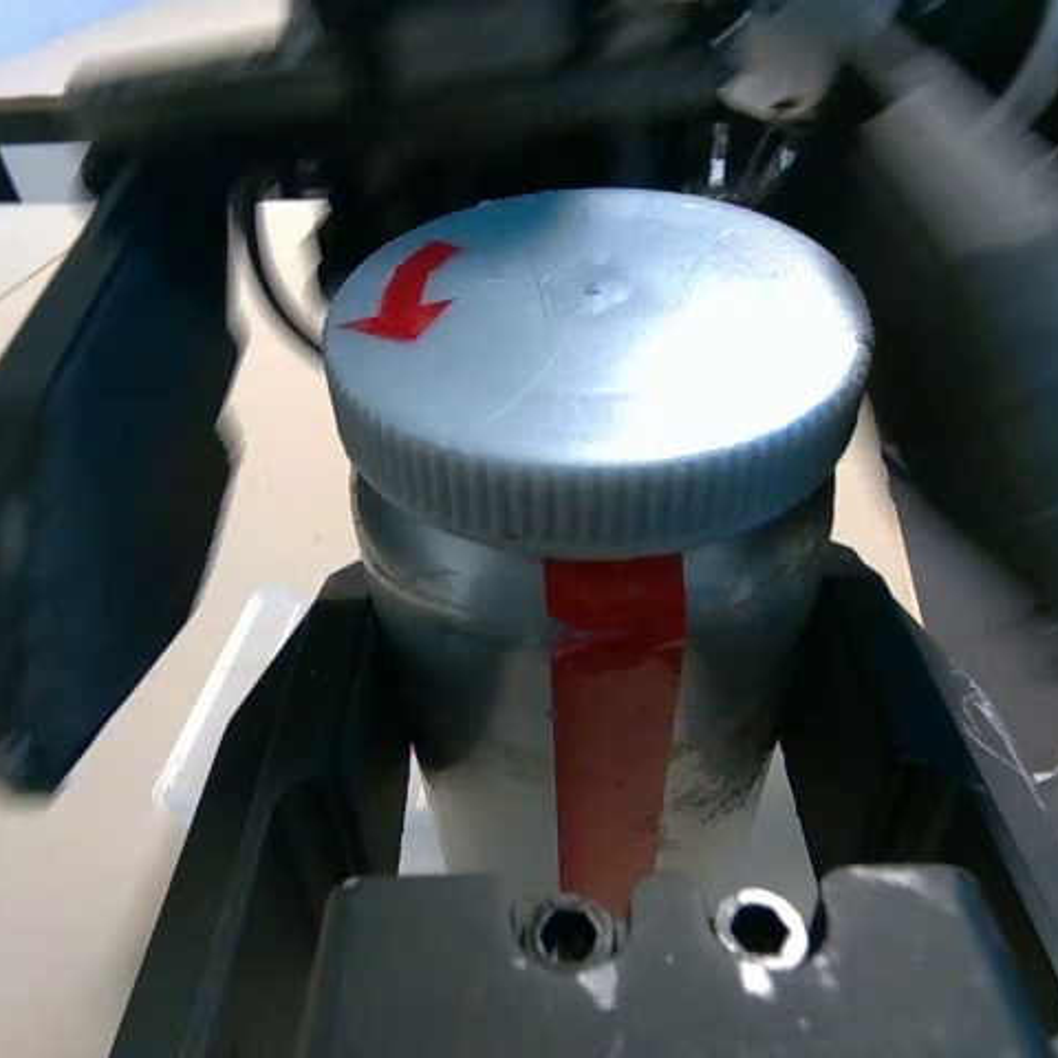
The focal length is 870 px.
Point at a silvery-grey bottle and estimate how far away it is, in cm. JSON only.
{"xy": [598, 386], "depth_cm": 8.3}
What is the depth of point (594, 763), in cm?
10.4
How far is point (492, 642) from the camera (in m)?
0.093
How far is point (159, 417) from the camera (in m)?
0.107
